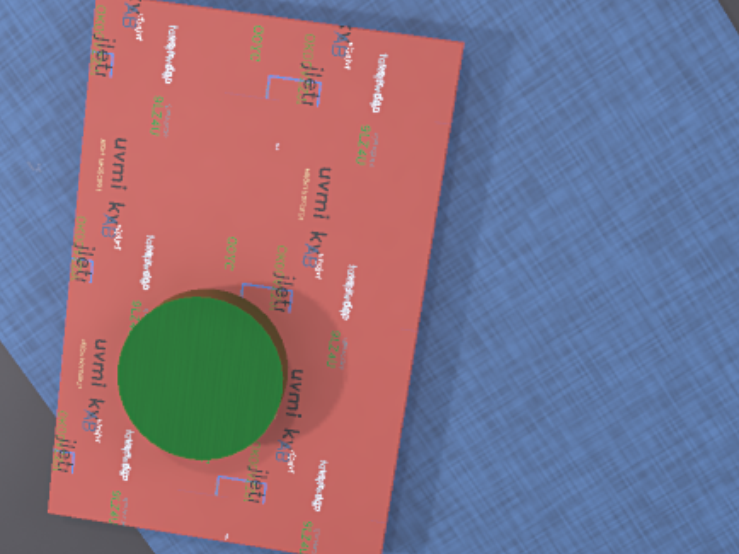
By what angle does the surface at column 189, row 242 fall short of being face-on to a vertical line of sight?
approx. 0 degrees

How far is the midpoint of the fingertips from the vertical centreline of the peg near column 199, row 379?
approx. 0.036 m

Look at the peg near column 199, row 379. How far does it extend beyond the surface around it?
approx. 0.015 m

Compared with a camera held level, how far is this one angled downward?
approx. 82 degrees

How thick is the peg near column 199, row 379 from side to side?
approx. 0.047 m

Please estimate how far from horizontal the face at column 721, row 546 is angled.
approx. 0 degrees

